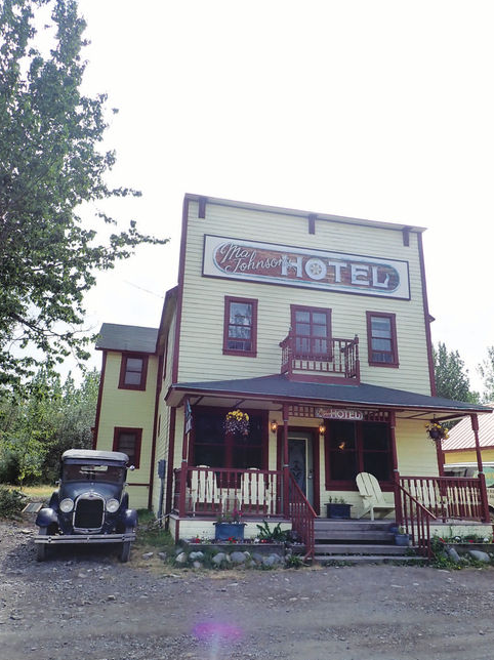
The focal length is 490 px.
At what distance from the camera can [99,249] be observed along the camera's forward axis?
1124 centimetres

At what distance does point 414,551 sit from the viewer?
1045 centimetres

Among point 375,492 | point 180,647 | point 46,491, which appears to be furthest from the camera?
point 46,491

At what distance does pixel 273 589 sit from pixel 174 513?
486 centimetres

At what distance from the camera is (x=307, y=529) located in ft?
33.2

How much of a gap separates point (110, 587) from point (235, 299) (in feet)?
28.9

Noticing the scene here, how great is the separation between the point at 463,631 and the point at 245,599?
2.96 metres

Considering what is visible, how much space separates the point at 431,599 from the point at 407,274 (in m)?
10.8

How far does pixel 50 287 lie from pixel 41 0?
237 inches

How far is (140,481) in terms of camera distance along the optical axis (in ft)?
63.3

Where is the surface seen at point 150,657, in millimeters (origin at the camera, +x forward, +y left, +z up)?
(5034, 994, -3362)

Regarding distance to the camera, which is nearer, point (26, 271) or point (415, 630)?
point (415, 630)

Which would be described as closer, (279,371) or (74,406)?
(279,371)

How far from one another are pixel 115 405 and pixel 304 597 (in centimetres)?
1436

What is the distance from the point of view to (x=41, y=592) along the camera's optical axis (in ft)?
23.7

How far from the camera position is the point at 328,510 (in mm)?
12827

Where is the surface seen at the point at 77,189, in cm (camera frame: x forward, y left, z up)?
(1081, 375, 312)

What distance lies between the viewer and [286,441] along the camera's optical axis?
457 inches

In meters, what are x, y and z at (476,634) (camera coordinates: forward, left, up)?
(5.93, -2.77, -3.69)

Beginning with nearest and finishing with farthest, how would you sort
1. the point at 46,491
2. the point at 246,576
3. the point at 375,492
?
1. the point at 246,576
2. the point at 375,492
3. the point at 46,491

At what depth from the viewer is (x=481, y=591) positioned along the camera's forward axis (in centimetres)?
807

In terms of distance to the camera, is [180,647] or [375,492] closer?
[180,647]

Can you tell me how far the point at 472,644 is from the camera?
5.61 m
